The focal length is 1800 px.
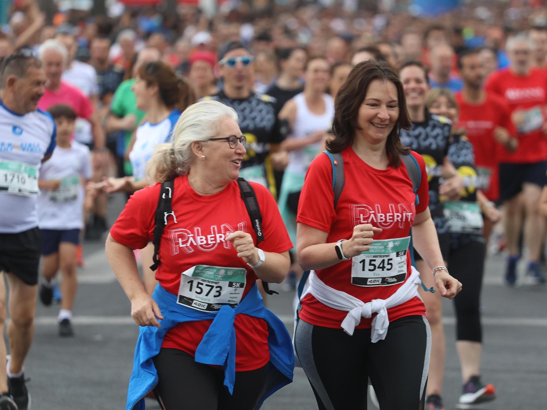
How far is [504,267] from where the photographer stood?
21.9 meters

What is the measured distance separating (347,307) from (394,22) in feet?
165

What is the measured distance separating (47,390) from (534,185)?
8.84 meters

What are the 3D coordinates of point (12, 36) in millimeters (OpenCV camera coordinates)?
(-4237, -2736, 29260)

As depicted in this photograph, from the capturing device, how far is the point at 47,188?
15333mm

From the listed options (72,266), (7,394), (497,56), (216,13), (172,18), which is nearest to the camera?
(7,394)

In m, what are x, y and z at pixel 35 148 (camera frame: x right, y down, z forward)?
(-1.49, -0.35, 11.33)

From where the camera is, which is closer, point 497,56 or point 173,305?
point 173,305

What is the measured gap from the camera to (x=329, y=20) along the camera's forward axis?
5884cm

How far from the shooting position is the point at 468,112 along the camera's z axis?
16.7 meters

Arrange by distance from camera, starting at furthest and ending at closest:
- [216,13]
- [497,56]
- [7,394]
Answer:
[216,13]
[497,56]
[7,394]

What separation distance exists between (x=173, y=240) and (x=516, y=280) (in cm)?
1272

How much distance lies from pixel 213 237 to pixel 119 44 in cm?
2235

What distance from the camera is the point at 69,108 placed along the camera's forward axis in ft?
53.7

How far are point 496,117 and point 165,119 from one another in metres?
5.83

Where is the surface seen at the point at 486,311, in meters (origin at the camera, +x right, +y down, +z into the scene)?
(2.05, 1.03, 17.39)

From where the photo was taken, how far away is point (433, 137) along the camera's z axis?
11.1 metres

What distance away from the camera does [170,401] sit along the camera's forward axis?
7333 mm

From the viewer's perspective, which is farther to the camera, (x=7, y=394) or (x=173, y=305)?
(x=7, y=394)

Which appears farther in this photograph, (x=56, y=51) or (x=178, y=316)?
(x=56, y=51)

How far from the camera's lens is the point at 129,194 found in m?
14.4

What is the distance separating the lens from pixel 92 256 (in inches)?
896

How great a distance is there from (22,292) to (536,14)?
174 feet
